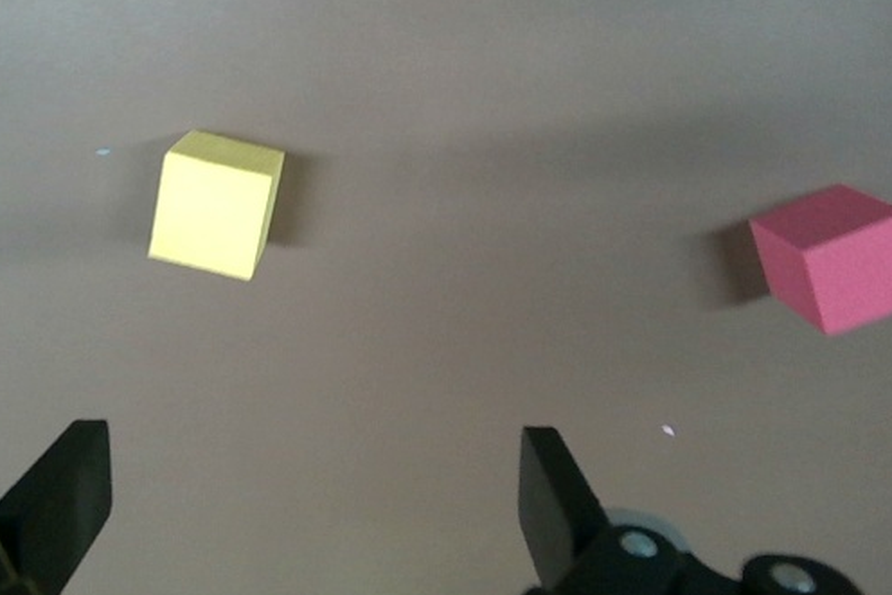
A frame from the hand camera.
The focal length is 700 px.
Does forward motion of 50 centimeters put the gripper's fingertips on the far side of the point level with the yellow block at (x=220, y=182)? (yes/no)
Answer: yes
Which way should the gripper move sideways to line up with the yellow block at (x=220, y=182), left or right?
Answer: left
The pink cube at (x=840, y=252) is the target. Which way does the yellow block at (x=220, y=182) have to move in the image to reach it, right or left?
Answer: right
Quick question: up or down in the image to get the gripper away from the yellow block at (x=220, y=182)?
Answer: down
